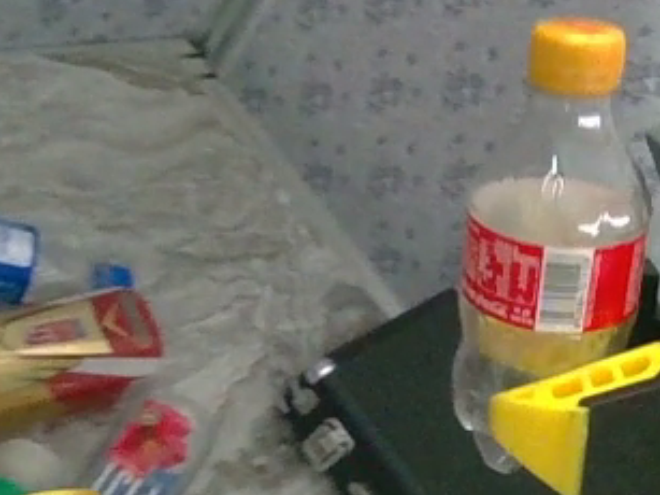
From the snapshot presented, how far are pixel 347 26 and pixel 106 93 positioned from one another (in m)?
0.242

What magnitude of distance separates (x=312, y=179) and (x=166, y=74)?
0.188 m

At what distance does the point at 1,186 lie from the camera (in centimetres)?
64.0

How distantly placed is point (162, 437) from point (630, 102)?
45.4 centimetres

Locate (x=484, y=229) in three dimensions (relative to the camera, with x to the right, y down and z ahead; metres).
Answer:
(0.051, -0.006, 0.275)

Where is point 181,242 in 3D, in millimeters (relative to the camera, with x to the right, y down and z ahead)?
(-118, -5, 699)

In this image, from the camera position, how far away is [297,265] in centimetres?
75.5

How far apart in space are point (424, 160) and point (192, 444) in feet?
1.323

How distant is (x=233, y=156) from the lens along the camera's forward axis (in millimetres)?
802

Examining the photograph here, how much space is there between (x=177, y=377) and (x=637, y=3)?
0.464 m

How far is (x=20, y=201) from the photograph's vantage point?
640 millimetres

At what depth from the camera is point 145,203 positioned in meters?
0.705

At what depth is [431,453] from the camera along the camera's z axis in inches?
23.69

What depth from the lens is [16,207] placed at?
634 millimetres

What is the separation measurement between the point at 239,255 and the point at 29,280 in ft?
0.695

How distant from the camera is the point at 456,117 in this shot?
78.9 centimetres

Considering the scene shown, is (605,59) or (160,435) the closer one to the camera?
(605,59)

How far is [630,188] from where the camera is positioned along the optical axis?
26.4 centimetres

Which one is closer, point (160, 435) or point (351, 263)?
point (160, 435)

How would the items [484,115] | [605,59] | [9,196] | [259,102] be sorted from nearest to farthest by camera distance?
[605,59], [9,196], [484,115], [259,102]

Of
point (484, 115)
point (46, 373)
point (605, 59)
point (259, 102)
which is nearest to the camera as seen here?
point (605, 59)

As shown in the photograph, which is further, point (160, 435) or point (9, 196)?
point (9, 196)

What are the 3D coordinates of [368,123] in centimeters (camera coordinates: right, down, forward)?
(4.0, -12.5, 85.3)
